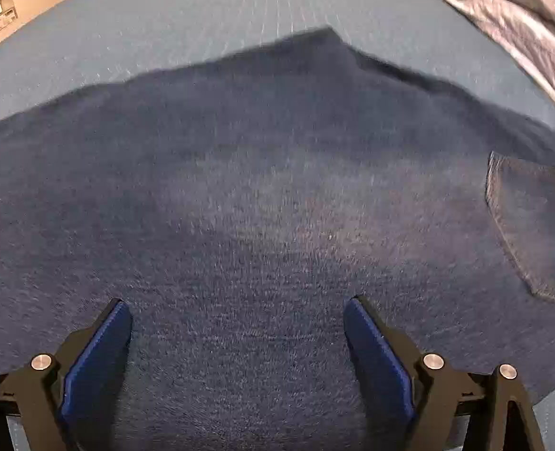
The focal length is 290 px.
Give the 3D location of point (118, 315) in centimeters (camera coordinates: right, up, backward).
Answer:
(-5.9, -3.5, -9.6)

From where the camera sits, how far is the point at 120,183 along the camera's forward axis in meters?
0.14

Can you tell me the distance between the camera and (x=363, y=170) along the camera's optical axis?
159mm

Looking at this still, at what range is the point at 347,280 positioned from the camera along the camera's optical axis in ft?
0.41

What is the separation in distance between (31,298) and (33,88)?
0.925 ft

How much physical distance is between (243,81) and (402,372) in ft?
0.67

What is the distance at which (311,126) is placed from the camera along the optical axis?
0.574ft

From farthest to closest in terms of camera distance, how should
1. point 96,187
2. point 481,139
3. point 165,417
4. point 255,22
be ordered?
point 255,22
point 481,139
point 96,187
point 165,417

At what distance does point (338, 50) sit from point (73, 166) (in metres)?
0.22

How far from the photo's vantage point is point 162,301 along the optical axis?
0.12 m

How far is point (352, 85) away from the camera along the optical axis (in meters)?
0.20

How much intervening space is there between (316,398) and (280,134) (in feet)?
0.46

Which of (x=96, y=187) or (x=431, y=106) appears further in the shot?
(x=431, y=106)

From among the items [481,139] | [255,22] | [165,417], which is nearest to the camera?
[165,417]

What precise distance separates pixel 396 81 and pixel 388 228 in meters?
0.16

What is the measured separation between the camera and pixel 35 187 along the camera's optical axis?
0.453ft

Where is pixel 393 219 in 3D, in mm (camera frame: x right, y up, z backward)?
(60, 3, -143)

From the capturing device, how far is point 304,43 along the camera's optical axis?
0.686ft

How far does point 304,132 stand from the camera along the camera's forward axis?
171 mm

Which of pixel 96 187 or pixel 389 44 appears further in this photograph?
pixel 389 44

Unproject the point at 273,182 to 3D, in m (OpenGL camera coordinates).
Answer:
(-0.002, 0.022, -0.150)

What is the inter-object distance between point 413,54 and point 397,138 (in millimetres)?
259

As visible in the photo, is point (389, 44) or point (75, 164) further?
point (389, 44)
